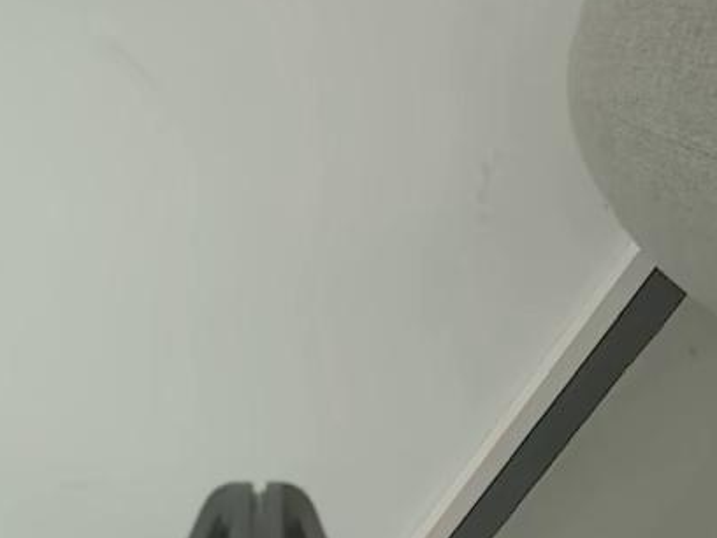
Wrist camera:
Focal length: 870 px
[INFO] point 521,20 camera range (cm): 64.9
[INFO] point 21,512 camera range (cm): 68.1
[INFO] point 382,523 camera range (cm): 77.2
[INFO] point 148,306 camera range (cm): 65.1
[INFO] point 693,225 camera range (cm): 33.4
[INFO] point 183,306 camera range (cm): 65.8
